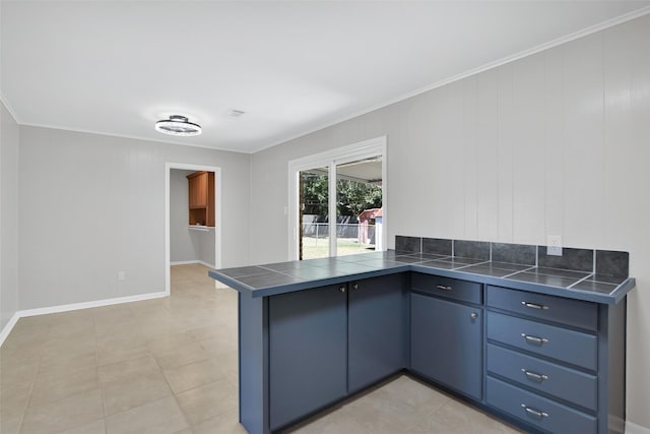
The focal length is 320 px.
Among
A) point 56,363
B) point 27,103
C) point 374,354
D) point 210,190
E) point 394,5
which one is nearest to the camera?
point 394,5

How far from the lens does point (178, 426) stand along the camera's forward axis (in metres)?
1.92

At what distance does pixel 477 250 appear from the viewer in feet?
8.28

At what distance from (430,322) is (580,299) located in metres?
0.95

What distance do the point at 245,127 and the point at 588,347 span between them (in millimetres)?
3991

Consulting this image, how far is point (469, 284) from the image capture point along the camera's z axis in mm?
2051

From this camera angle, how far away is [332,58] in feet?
7.73

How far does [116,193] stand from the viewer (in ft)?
15.0

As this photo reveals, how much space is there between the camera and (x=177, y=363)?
8.98 feet

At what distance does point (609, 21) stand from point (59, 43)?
11.5ft

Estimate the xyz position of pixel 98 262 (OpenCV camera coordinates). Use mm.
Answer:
(-3180, 640, 4445)

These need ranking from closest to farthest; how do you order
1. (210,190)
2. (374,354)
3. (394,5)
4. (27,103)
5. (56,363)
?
1. (394,5)
2. (374,354)
3. (56,363)
4. (27,103)
5. (210,190)

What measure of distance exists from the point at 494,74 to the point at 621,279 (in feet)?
5.34

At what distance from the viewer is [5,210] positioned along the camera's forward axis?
3.36 metres

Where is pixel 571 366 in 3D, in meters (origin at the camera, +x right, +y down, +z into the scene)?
(1.28, 0.77, 1.65)

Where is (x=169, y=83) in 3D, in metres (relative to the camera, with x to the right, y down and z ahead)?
(-1.36, -1.16, 2.78)

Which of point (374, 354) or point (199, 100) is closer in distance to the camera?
point (374, 354)

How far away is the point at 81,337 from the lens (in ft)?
10.8

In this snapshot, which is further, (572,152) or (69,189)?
(69,189)

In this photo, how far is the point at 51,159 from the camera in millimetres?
4137

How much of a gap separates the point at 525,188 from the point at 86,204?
203 inches

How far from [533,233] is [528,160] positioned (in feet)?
1.70

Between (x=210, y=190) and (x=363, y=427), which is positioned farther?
(x=210, y=190)
